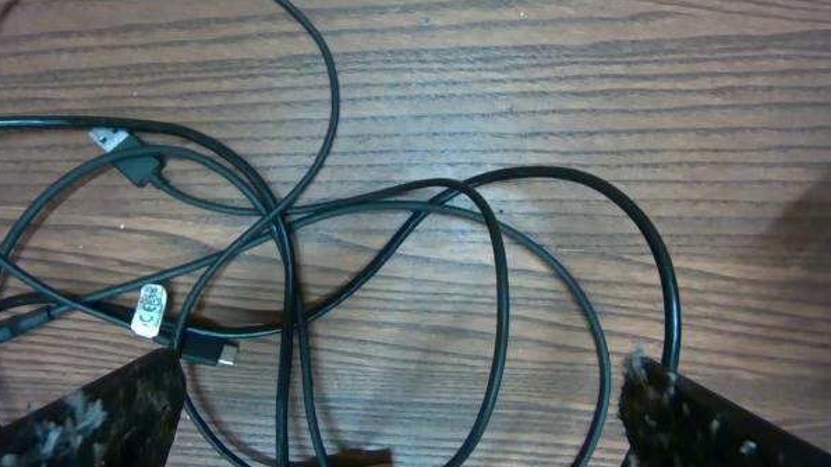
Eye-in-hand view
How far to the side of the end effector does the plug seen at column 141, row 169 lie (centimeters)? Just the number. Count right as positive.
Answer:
-11.3
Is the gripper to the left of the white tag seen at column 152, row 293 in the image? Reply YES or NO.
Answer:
NO.
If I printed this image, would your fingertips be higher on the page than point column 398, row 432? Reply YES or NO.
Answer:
YES.
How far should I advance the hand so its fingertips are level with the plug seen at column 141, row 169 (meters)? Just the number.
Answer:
0.111
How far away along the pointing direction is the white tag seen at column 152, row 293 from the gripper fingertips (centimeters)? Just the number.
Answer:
8.4
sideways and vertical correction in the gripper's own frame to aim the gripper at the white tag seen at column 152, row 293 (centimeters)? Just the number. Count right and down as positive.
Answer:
[-10.6, 4.0]
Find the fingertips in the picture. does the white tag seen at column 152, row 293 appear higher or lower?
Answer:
Higher.
